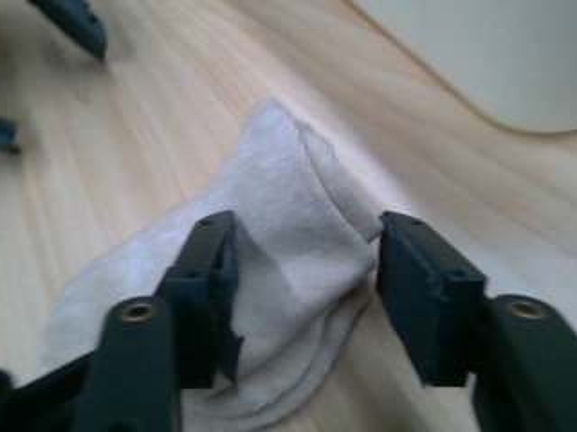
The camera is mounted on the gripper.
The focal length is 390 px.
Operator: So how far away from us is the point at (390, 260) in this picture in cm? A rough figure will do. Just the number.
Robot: 9
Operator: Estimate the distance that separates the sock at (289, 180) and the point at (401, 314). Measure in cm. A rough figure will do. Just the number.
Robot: 4
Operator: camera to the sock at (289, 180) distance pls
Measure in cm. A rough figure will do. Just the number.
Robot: 9
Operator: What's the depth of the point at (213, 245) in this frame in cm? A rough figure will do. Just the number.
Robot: 8
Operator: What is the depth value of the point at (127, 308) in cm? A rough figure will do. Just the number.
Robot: 6
